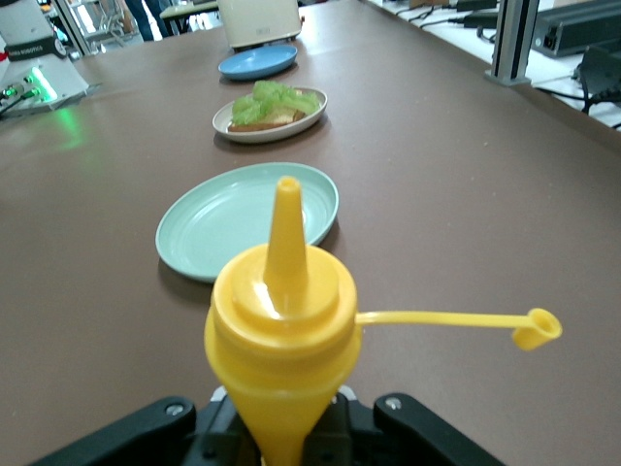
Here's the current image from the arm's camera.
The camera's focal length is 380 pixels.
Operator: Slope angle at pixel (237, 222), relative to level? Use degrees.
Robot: 1°
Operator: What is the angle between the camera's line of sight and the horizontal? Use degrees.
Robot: 38°
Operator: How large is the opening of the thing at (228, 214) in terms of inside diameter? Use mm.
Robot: 184 millimeters
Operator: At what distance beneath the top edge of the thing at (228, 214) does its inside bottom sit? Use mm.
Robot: 22 millimeters
